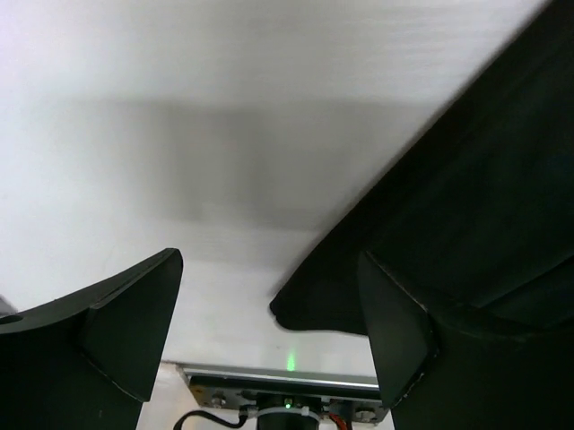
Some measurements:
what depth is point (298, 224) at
It's 17.9 cm away.
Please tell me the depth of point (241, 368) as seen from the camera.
32.6 cm from the camera.
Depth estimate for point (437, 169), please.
The camera is 14.5 cm from point (437, 169).
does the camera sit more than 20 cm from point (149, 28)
no
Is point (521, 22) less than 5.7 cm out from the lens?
no
